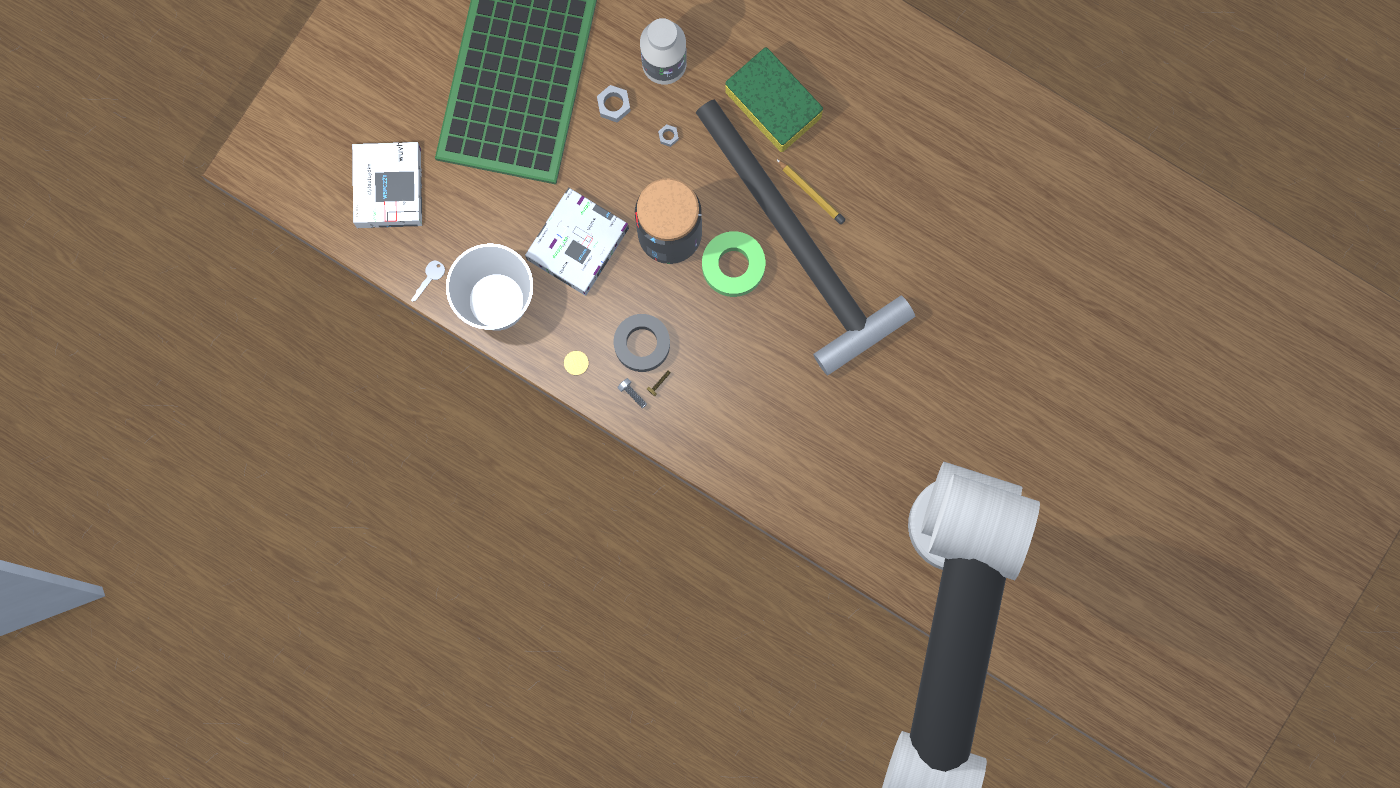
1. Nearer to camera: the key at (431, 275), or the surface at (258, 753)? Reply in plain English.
When the key at (431, 275) and the surface at (258, 753) are compared by distance to the camera, the closer is the key at (431, 275).
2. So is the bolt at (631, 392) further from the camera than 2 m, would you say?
Yes
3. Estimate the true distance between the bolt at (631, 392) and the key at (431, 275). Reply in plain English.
The actual distance between the bolt at (631, 392) and the key at (431, 275) is close to 0.24 m.
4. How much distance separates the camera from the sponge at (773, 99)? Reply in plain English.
The depth of the sponge at (773, 99) is 2.59 m.
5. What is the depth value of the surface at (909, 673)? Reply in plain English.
The surface at (909, 673) is at a depth of 3.42 m.
